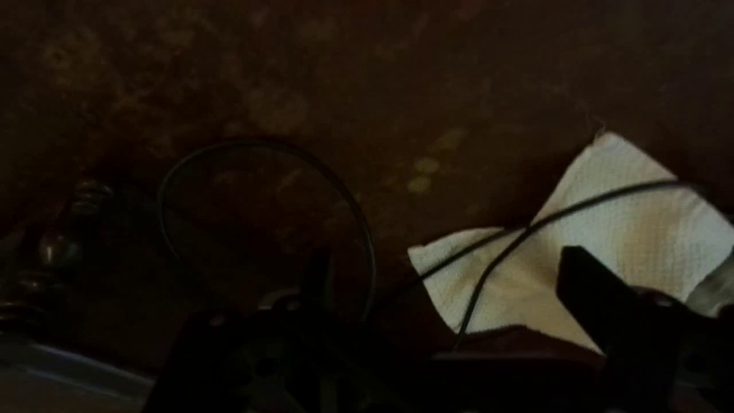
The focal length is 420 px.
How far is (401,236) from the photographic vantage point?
0.330 meters

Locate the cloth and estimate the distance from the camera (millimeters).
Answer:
[648,235], 288 millimeters

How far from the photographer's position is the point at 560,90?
0.767ft

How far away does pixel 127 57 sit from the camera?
0.213 meters

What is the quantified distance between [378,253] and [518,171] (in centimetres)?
12.9

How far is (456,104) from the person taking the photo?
23.9 centimetres

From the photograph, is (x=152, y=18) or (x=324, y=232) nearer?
(x=152, y=18)

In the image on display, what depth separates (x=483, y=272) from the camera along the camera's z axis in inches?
13.53

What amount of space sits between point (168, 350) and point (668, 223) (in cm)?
32.9

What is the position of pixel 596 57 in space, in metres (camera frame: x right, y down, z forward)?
(0.119, -0.079, 0.219)

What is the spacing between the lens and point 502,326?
386 millimetres

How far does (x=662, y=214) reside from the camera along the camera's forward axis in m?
0.279

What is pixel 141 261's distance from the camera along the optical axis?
0.878ft

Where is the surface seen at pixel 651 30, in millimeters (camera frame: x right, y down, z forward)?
(140, -89, 209)

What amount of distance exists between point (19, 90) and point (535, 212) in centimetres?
32.8

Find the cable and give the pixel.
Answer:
(596, 202)

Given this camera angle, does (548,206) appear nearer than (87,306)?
No

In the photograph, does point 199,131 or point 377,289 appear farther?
point 377,289

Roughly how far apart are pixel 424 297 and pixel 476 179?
0.152 metres
